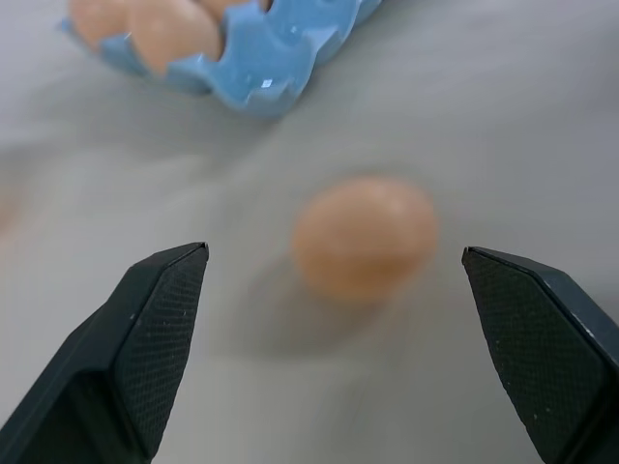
- pixel (132,281) distance from viewpoint: 71 millimetres.
- pixel (119,446) distance from viewpoint: 62 millimetres.
- camera range to pixel (162,425): 71 millimetres.
- pixel (513,275) depth value: 79 millimetres.
